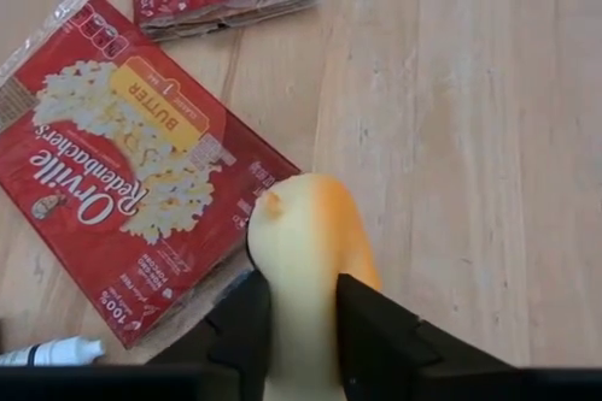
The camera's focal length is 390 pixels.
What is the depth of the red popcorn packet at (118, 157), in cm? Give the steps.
Physical span ≈ 10.2 cm
Edge pixels: (36, 231), (200, 85)
Apparent span = √((200 − 36)² + (231 − 85)²) = 220 px
Distance from the camera = focal length × physical span / apparent span = 390 × 10.2 / 220 = 18.1 cm
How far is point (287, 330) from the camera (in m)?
0.092
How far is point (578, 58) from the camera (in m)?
0.184
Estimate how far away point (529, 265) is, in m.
0.158
